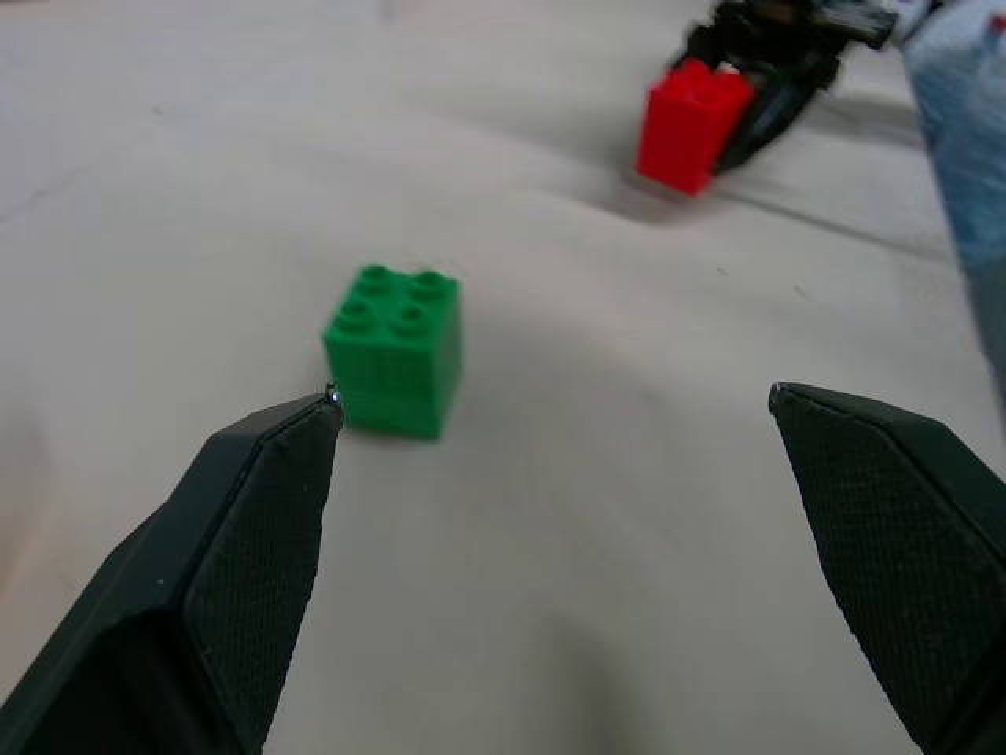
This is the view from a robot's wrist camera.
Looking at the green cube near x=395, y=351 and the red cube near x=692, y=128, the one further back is the red cube.
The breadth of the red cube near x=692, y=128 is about 4 cm.
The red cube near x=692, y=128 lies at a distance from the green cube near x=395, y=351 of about 16 cm.
